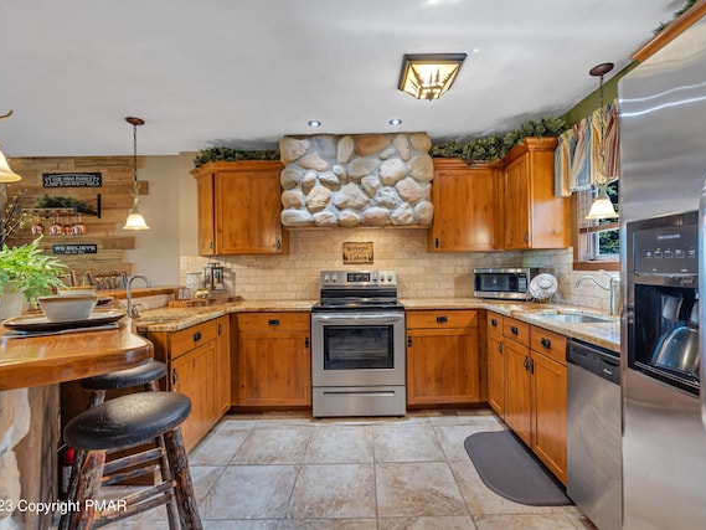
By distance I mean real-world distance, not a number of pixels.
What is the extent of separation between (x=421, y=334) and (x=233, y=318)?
1.62 meters

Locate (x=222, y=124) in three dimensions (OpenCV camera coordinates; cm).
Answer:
(-111, -120, 313)

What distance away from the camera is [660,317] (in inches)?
40.0

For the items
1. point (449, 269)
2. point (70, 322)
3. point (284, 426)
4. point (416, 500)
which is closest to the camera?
point (70, 322)

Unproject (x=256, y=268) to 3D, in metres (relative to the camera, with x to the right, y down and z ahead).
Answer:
(-1.01, 0.04, 3.83)

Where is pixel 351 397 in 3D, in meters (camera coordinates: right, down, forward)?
(-0.01, 1.10, 3.01)

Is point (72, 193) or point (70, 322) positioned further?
point (72, 193)

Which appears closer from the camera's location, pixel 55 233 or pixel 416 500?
pixel 416 500

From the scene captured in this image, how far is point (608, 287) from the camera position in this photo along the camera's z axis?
7.88 ft

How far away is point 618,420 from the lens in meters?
1.43

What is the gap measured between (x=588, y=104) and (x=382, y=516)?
3032 millimetres

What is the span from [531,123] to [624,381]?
8.24 ft

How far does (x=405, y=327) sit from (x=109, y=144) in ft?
11.1

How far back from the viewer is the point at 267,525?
1786 millimetres

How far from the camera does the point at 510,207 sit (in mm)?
3188

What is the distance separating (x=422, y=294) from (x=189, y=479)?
2784mm

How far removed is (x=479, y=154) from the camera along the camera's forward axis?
3.33 meters

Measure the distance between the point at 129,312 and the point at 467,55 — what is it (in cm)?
273

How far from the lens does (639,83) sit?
1061mm

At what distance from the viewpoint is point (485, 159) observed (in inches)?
132

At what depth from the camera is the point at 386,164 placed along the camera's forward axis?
3344 millimetres

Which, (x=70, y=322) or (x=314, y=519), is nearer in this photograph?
(x=70, y=322)

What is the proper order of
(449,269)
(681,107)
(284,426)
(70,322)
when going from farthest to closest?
(449,269)
(284,426)
(70,322)
(681,107)
